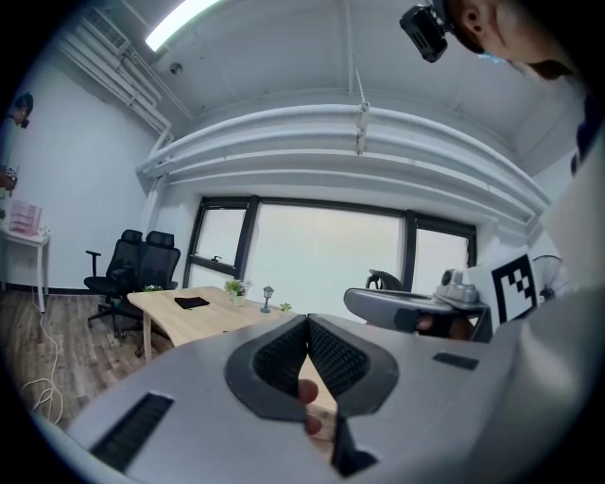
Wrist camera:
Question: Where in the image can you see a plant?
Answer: [232, 287]

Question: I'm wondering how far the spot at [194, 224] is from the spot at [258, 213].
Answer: 3.3 feet

